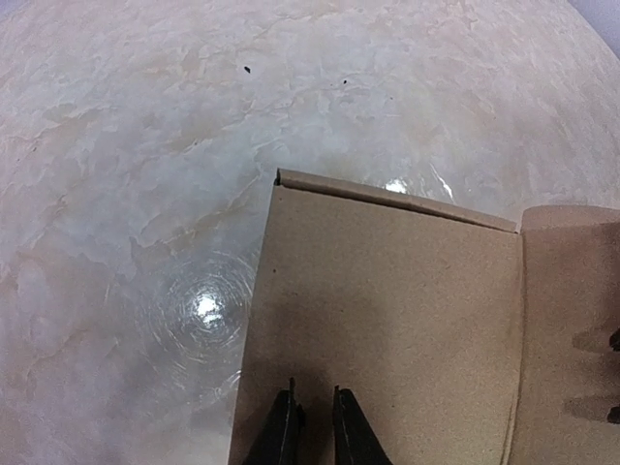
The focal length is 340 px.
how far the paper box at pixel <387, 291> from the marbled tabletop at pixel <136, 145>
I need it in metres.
Roughly 0.160 metres
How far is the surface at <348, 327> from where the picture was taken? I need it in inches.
Roughly 4.1 inches
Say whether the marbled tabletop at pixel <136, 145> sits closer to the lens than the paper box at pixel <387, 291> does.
No
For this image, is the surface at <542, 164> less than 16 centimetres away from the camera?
No
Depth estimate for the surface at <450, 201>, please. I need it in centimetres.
Roughly 19.5 centimetres
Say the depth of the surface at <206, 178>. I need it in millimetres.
Roughly 178 millimetres
